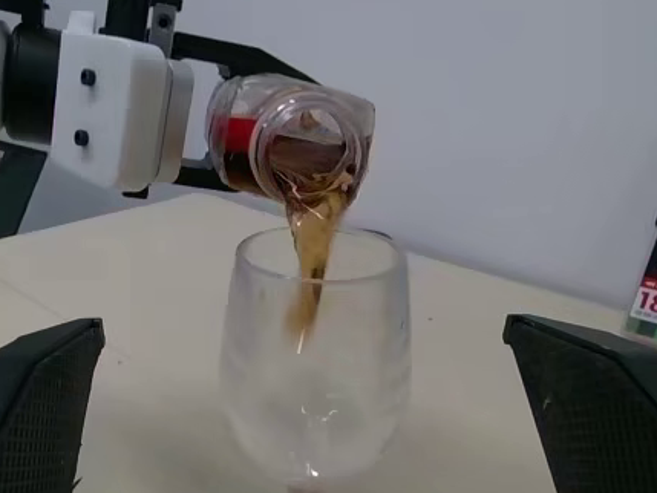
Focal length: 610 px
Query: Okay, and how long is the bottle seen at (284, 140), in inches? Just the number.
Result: 2.5
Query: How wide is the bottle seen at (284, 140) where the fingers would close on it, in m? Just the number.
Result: 0.044
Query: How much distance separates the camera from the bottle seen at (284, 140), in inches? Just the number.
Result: 8.4
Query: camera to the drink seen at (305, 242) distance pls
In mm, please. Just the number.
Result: 215
